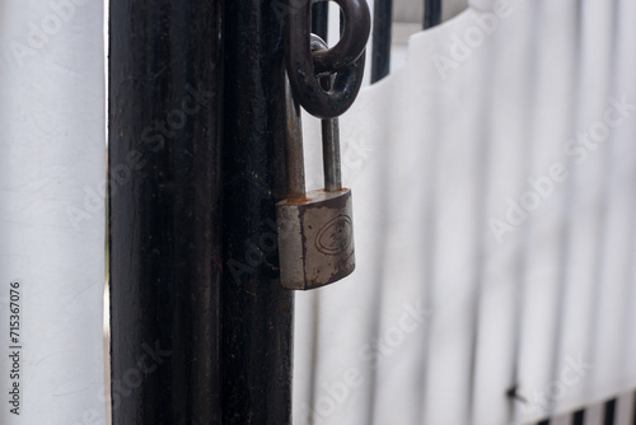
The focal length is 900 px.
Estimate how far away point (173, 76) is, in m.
0.335
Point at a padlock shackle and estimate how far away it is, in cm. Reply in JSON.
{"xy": [328, 132], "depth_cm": 38.0}
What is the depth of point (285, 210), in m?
0.355
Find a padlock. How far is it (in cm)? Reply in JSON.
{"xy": [314, 214], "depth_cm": 35.6}
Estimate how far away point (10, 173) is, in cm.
45.4
